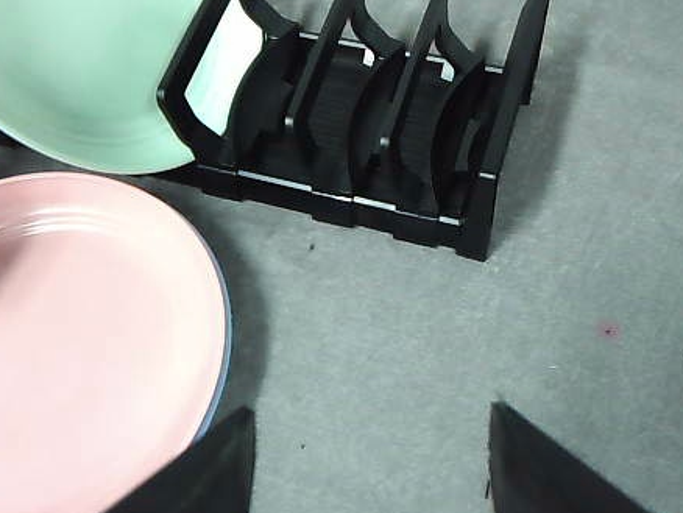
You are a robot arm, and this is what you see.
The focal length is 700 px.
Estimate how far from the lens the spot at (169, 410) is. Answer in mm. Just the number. 344
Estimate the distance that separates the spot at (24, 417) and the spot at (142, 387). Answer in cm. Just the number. 5.8
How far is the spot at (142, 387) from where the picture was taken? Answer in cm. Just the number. 35.1
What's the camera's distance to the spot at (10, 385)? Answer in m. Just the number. 0.359
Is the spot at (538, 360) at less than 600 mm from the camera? yes
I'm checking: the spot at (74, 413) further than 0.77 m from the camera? no
